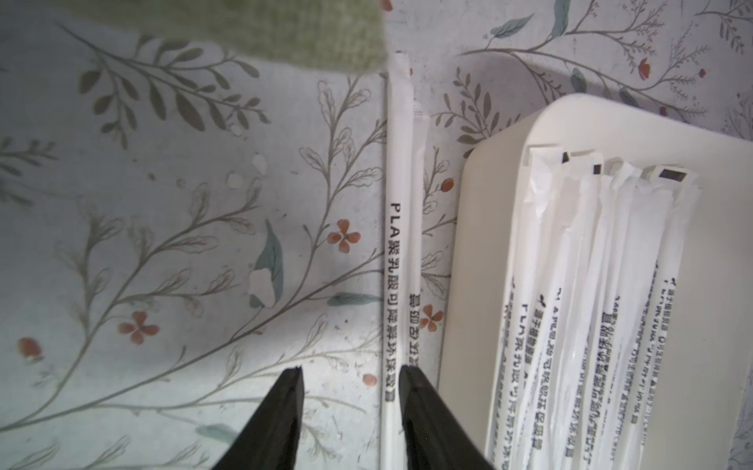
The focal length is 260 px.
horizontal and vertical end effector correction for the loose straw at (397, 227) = Right 2 cm / up 4 cm.
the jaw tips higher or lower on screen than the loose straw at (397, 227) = Lower.
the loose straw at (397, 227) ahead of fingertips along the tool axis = 5 cm.
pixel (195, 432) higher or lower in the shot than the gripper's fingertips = Lower.
